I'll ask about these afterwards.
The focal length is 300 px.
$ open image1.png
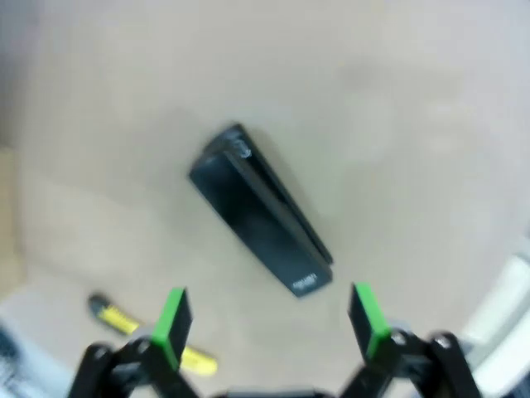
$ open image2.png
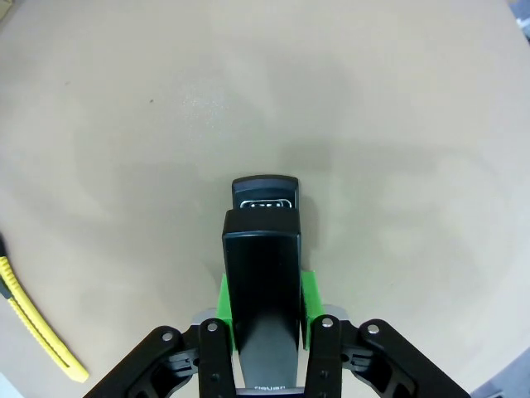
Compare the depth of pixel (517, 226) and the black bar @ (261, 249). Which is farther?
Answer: Pixel (517, 226)
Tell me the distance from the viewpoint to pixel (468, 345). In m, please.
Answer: 0.170 meters
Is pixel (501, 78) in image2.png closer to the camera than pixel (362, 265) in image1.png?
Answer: Yes
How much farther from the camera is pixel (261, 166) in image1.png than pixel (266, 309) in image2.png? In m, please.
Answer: 0.085 meters
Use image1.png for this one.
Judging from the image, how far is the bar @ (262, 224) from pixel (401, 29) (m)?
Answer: 0.153 meters
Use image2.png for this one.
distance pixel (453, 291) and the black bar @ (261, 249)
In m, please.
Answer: 0.140 meters
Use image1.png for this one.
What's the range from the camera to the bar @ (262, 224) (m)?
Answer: 0.162 meters
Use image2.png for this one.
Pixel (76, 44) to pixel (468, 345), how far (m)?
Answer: 0.330 meters
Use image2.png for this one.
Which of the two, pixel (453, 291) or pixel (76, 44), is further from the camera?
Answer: Pixel (453, 291)
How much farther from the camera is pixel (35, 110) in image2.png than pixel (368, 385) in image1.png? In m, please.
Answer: 0.065 meters
